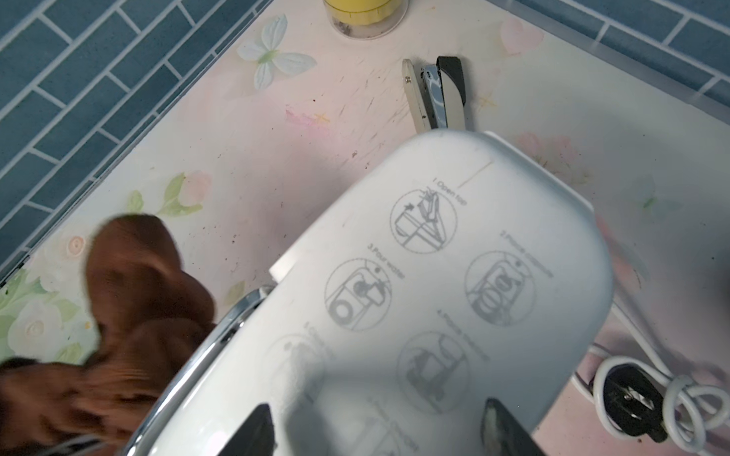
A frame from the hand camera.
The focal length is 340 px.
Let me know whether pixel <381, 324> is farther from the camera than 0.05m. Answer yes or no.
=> Yes
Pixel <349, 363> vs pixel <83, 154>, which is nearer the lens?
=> Pixel <349, 363>
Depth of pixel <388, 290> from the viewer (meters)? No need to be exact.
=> 0.11m
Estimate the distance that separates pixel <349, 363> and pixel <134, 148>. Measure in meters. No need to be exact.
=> 0.49m
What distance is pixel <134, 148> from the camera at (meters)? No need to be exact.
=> 0.46m
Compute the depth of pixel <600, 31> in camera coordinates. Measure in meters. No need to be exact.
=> 0.41m
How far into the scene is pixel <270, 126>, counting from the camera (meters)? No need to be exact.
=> 0.43m
